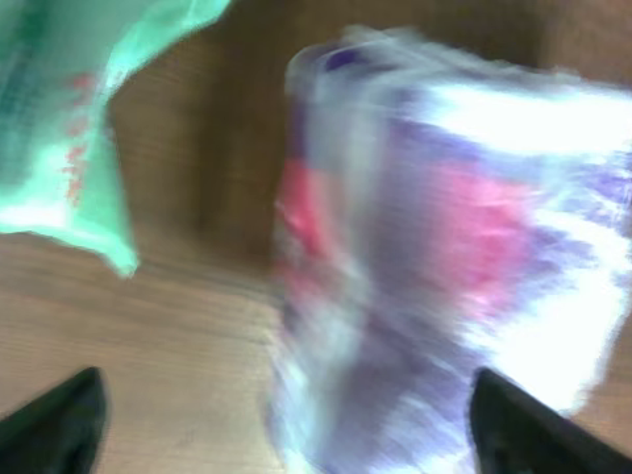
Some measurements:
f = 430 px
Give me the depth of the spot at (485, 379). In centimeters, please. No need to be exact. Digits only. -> 9
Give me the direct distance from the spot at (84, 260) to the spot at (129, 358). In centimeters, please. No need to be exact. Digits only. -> 5
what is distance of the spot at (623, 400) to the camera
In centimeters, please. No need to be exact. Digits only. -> 28
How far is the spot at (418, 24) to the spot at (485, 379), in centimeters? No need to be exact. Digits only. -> 14
